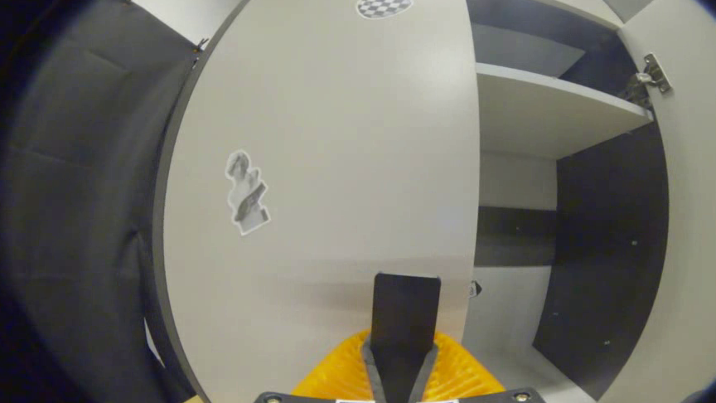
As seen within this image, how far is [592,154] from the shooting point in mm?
269

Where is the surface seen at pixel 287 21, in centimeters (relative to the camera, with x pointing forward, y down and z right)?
(19.0, -19.0, -7.4)

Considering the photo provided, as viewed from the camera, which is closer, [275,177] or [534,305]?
[275,177]

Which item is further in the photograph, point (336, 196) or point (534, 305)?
point (534, 305)

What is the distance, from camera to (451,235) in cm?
14.7

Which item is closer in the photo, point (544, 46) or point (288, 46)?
point (288, 46)

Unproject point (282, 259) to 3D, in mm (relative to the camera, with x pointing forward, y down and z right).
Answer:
(165, 43, -50)

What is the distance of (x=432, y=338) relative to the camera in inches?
4.06

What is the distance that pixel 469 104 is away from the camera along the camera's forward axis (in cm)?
15.2

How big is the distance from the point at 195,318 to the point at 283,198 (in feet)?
0.495

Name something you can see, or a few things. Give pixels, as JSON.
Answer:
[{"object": "metal hinge", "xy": [650, 75]}, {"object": "white shelf", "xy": [554, 109]}]

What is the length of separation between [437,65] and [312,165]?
118 mm

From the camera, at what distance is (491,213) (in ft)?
1.272

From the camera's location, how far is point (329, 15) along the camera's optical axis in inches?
7.19

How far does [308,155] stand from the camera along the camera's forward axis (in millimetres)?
167

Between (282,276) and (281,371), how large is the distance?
0.310 ft

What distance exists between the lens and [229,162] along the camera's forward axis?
17.8cm

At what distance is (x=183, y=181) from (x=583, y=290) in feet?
1.699
